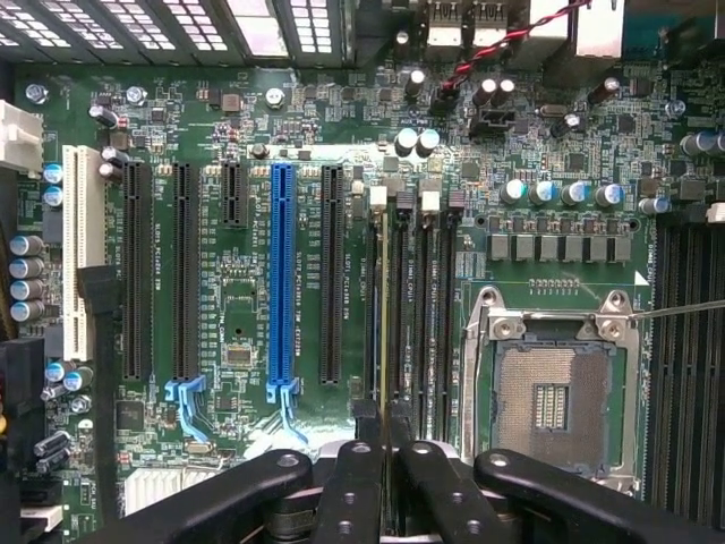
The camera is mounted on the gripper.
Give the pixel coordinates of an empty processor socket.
column 555, row 397
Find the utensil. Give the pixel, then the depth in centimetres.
The camera can't see the utensil from here.
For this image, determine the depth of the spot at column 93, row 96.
18.7 cm
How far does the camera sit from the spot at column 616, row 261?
18.6 cm
